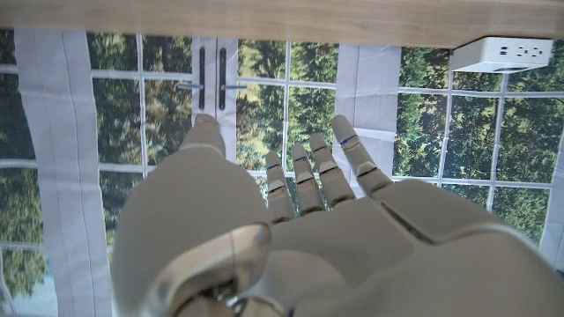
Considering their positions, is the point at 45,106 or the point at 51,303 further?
the point at 51,303

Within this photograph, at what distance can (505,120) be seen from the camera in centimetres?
48.0

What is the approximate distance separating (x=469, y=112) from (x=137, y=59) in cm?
79.4

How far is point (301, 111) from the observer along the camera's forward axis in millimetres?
467

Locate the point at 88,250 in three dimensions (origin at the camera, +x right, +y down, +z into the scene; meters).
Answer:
(-0.495, 0.210, 0.514)

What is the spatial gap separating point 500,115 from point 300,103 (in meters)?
0.492

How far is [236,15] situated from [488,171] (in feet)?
2.198

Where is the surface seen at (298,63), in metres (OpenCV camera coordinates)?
(0.048, -0.212, 0.454)

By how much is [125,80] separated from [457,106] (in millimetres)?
790

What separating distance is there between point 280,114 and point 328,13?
198mm

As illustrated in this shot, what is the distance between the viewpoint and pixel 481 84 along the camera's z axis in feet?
1.562

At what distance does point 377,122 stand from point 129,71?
0.591m

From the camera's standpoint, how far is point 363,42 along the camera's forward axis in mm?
442

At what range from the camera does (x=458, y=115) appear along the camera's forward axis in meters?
0.479

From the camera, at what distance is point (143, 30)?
1.368ft

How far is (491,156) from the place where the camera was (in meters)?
0.488

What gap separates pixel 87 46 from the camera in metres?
0.440

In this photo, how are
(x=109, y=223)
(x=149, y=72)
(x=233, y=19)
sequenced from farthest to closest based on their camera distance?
1. (x=109, y=223)
2. (x=149, y=72)
3. (x=233, y=19)

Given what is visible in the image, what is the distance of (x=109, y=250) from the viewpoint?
1.683ft

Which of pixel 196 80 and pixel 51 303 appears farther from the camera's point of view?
pixel 51 303

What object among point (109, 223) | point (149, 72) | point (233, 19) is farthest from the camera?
point (109, 223)

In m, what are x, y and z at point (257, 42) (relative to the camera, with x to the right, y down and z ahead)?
(-0.045, -0.251, 0.443)

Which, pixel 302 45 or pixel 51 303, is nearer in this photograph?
pixel 302 45
